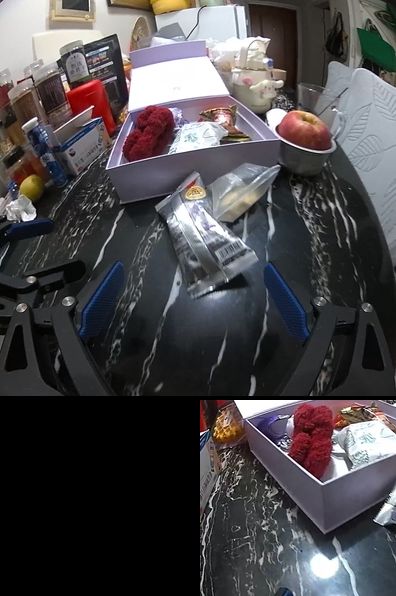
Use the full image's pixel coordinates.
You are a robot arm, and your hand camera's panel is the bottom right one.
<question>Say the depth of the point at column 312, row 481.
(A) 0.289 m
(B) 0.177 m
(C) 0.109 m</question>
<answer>B</answer>
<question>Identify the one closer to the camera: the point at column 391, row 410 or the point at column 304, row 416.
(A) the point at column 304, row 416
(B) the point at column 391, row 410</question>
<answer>A</answer>
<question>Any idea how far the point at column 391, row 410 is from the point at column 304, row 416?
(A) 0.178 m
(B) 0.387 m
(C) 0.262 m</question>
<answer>A</answer>
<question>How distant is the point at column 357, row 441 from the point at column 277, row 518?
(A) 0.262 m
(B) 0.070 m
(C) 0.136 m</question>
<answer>C</answer>
